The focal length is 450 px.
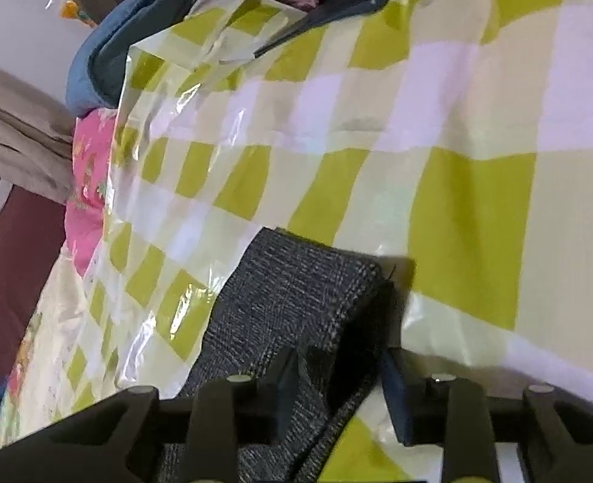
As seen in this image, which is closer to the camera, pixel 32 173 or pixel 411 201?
pixel 411 201

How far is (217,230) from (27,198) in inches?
80.85

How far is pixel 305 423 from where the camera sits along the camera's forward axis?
14.6 cm

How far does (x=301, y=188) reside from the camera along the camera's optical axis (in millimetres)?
271

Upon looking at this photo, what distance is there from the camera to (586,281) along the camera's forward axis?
9.8cm

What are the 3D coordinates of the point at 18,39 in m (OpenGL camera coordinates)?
(-1.428, 1.016, -1.820)

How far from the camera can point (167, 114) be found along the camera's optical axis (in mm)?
525

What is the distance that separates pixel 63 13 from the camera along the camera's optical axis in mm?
1355

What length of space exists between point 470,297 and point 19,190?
91.18 inches

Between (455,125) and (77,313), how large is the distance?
2.292 ft

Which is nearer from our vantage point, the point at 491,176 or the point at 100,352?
the point at 491,176

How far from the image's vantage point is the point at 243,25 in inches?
20.59

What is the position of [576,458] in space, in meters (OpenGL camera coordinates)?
(0.043, -0.034, -0.055)

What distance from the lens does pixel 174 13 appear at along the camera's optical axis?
58.6 centimetres

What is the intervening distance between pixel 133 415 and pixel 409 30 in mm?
232

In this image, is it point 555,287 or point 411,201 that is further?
point 411,201

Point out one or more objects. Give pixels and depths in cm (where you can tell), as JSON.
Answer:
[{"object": "cover", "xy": [587, 99], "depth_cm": 11.1}, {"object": "pants", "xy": [290, 300]}]

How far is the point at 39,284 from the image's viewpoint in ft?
6.499
